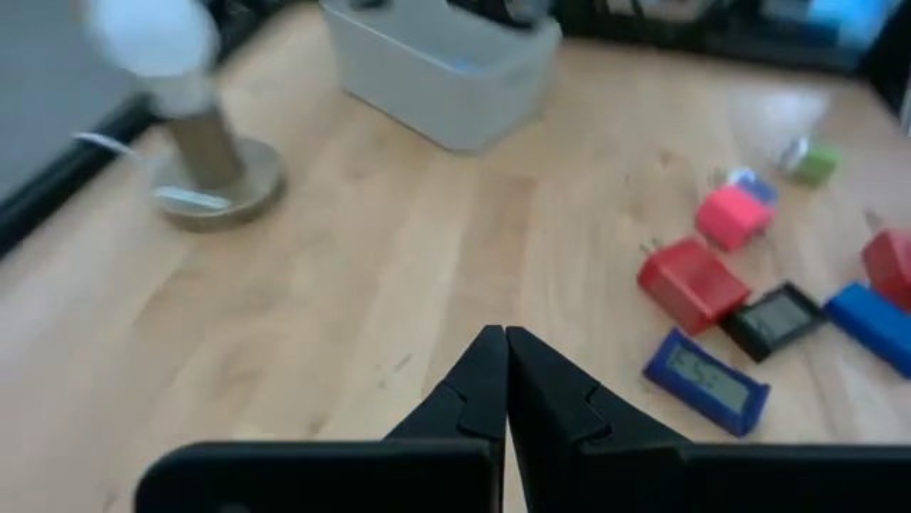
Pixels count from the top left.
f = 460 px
Give the fingertip-relative position of the tub at (x=441, y=64), gripper frame. (in millimetres) Digits only. Count right and up and forward as positive. Answer: (-25, 77, 297)
How far back from the lens is the bulb stand at (x=214, y=178) (millimetres)? Digits only. Answer: 342
So is the bulb stand at (x=214, y=178) left of the fingers, or right of them? Answer: left
